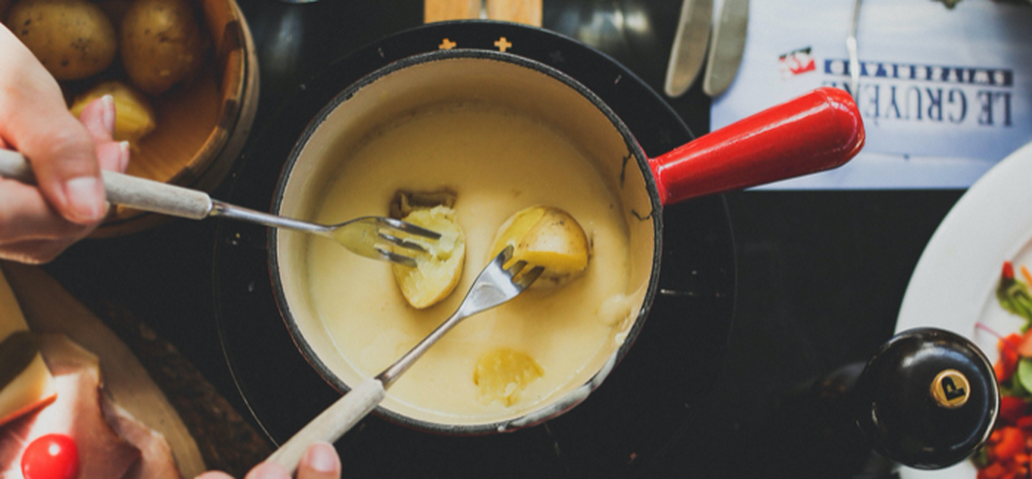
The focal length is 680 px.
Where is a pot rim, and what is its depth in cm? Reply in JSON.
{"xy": [614, 355], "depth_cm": 36.3}
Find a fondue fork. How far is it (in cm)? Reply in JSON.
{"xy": [375, 388], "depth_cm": 33.1}
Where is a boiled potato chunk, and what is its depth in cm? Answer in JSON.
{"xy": [434, 261], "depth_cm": 44.1}
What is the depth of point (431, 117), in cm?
47.3
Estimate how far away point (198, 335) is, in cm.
52.9
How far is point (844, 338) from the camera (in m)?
0.57
